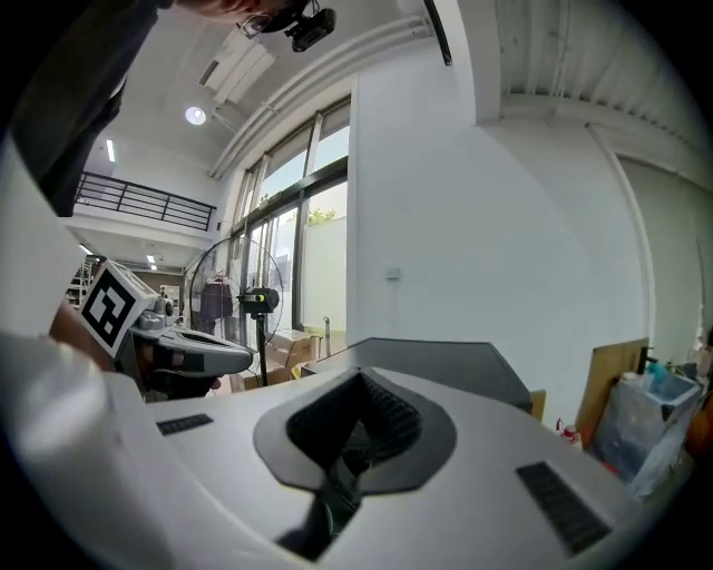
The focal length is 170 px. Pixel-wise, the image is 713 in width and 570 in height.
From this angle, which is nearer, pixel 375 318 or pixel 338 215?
pixel 375 318

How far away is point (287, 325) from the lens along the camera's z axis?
2.084 metres

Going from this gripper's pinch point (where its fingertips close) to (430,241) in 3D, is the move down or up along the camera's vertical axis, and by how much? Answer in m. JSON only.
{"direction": "up", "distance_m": 0.333}

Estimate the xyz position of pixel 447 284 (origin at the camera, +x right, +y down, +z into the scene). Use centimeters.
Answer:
(53.1, -0.3, 93.6)

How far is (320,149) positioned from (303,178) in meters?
0.671

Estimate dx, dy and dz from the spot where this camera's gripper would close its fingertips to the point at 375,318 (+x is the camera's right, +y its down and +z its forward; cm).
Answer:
(12.8, 18.3, 103.7)

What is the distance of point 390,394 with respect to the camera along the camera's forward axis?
73 millimetres

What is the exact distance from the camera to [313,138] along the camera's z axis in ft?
7.125

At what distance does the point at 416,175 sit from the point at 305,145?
252.4cm

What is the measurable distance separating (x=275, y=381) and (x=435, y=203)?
5.826ft

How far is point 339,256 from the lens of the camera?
68.95 inches

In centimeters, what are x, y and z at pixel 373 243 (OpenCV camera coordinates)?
(11.1, -30.5, 120.0)

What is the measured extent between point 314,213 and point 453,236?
67.51 inches

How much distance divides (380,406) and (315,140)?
3331mm

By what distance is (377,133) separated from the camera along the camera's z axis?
1.263 m

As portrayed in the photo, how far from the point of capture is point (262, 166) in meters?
2.925

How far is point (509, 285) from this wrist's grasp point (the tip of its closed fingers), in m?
1.079

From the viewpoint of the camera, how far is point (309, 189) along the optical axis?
206.8 cm

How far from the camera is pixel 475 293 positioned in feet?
2.801

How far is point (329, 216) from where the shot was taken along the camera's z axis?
1.897 m

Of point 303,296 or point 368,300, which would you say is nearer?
point 368,300

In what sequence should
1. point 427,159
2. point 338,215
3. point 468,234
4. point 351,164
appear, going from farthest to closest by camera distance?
point 338,215, point 351,164, point 427,159, point 468,234

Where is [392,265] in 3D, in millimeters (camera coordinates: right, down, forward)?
(231, -132, 1117)

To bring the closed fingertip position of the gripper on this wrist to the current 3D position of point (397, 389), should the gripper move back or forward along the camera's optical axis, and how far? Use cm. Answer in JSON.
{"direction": "back", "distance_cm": 3.1}

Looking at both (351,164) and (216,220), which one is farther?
(216,220)

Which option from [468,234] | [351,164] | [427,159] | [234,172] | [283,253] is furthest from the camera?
[234,172]

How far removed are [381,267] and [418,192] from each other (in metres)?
0.604
